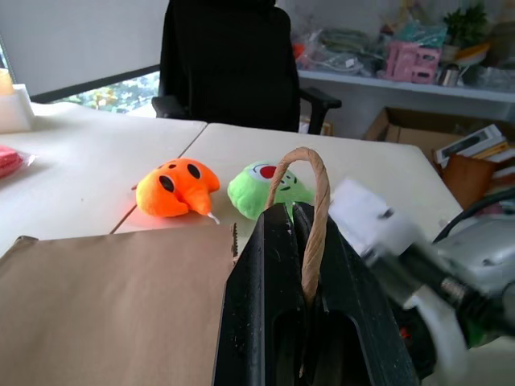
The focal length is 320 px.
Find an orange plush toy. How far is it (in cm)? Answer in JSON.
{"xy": [178, 188], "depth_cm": 33.9}
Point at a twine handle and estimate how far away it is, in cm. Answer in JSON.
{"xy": [315, 245], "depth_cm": 6.5}
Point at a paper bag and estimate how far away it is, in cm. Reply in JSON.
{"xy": [111, 310], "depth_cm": 23.7}
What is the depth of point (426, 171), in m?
0.503
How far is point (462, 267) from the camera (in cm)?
15.2
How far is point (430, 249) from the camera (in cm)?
13.9
